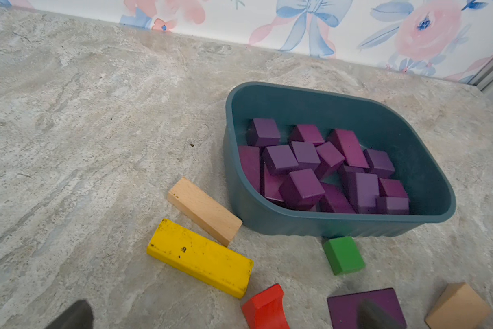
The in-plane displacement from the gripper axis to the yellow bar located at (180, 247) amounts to 3.9 cm left and 8.5 cm down.
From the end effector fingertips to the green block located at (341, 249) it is 21.4 cm.
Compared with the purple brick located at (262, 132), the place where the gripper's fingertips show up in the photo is lower.
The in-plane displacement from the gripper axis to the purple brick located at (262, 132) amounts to 4.2 cm right and 3.6 cm down.
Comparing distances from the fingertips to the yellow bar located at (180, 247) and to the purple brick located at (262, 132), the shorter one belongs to the yellow bar.
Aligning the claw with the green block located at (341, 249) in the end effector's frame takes 11.5 cm right and 11.4 cm down.
